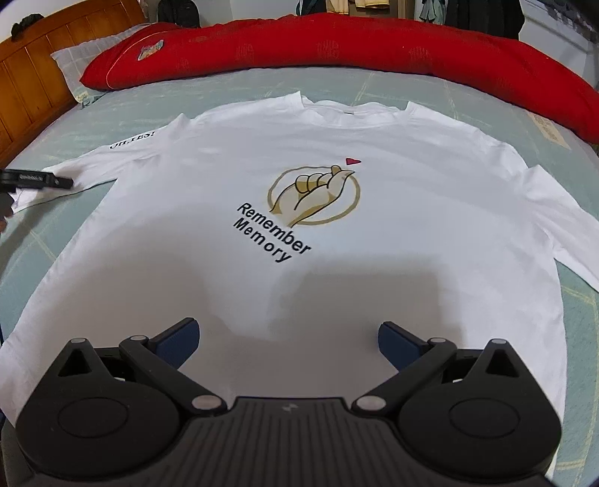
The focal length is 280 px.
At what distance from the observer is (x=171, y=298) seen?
18.7 cm

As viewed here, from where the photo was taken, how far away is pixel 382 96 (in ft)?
1.247

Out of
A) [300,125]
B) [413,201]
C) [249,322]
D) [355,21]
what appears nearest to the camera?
[249,322]

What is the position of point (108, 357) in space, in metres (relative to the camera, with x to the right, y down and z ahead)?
(-0.059, 0.032, 0.073)

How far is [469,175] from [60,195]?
53.7 centimetres

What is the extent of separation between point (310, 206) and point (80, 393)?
0.658 ft

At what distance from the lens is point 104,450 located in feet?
0.117

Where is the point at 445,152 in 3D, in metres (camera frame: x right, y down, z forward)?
(0.172, -0.117, 0.258)

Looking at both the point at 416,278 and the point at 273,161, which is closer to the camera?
the point at 416,278

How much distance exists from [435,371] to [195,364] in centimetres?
13.9

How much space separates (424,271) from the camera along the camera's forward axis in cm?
17.7

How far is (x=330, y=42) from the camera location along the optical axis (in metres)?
0.460

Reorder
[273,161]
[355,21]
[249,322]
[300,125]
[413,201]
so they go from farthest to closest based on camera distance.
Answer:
[355,21]
[300,125]
[273,161]
[413,201]
[249,322]

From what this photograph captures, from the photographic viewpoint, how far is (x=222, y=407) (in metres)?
0.056

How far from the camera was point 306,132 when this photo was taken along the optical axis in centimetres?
30.6

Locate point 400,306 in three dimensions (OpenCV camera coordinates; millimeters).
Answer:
(69, 30, 164)

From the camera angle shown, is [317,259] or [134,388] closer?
[134,388]

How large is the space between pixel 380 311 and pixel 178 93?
2.106 ft

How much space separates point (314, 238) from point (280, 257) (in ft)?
0.094

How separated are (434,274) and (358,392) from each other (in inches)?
3.72

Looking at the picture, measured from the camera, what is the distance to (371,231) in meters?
0.201

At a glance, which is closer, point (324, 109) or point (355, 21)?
point (324, 109)

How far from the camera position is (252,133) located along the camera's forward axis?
31.9cm
